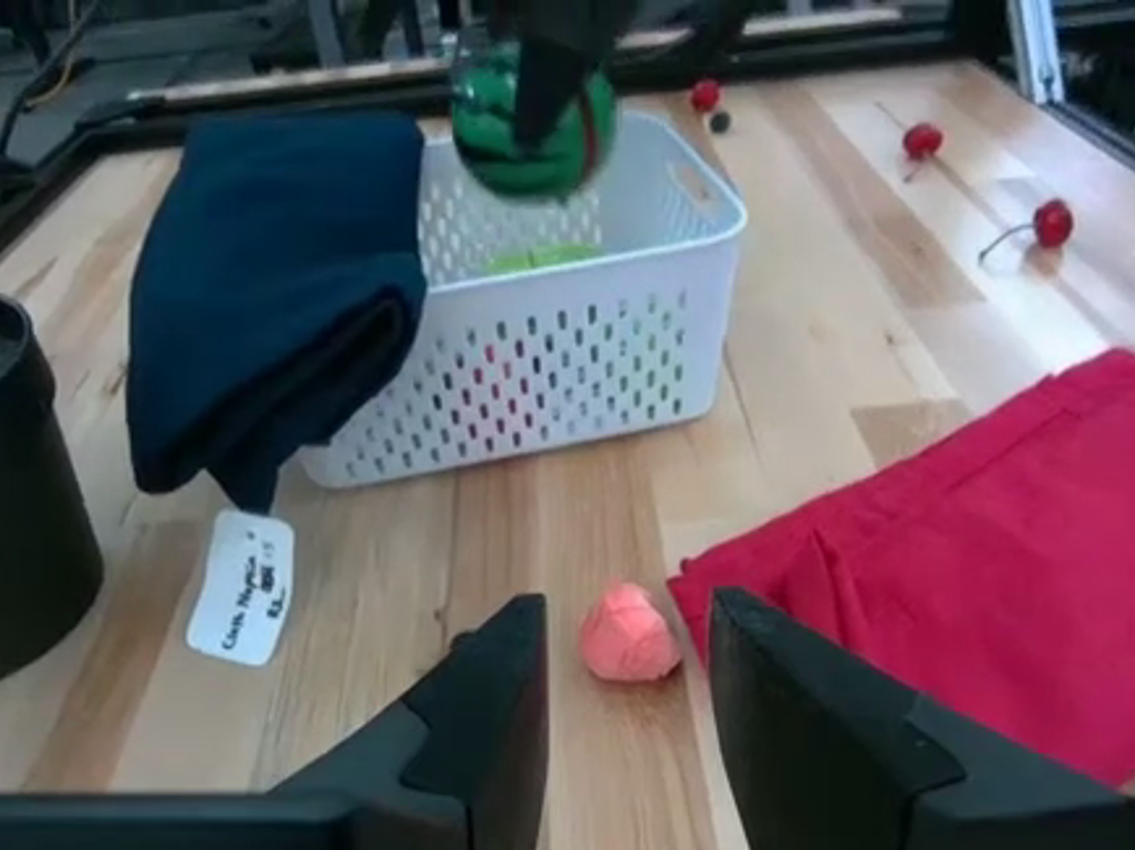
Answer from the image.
* **the small pink-red toy fruit - width:** 3.1cm
* **closer one (the white perforated container, the small pink-red toy fruit):** the small pink-red toy fruit
* **the dark navy cloth camera range:** 28.0cm
